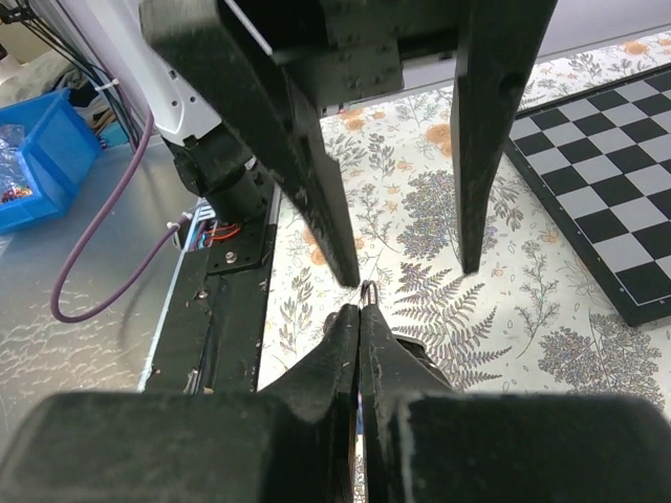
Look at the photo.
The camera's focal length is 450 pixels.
Camera-to-blue bin @ <24, 159> range in centimeters?
68.6
distance the blue bin @ <24, 159> and the spot at <478, 159>
Report lengths in centimeters.
74.4
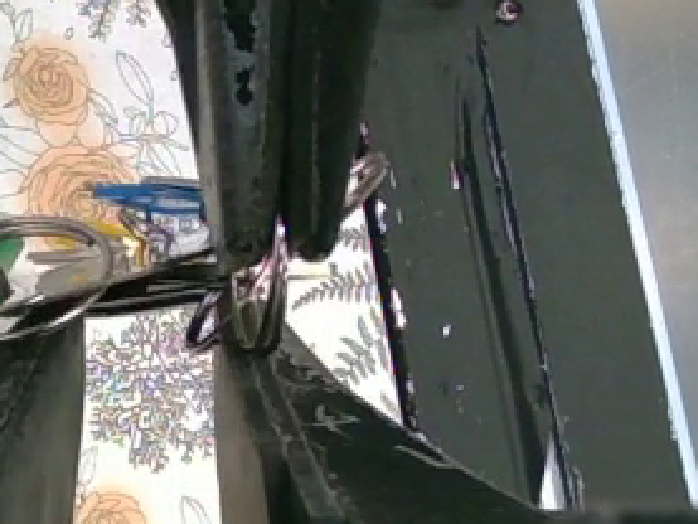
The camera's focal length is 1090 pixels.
Camera-to-spot at <409, 64> range in centimeters?
42.9
distance the spot at <595, 351> and the spot at <190, 379>
Report lengths in centimeters.
17.2
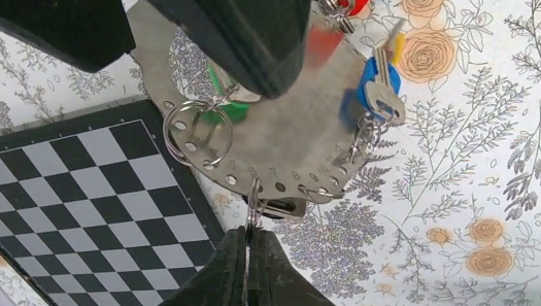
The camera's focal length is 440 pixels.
Camera-to-yellow tag @ <398, 49> range in centimeters?
28.7
distance the yellow tag @ <398, 49> and the spot at <338, 289>
Report lengths in centimeters.
28.2
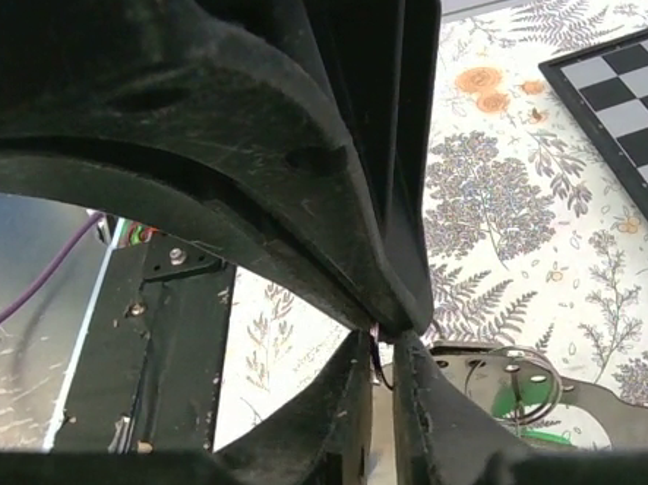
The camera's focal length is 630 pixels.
Camera-to-green-tagged key @ <623, 418> range in centimeters?
34.0
distance the spot at <117, 189> and the green-tagged key @ <623, 418>
Report lengths in centimeters.
33.5
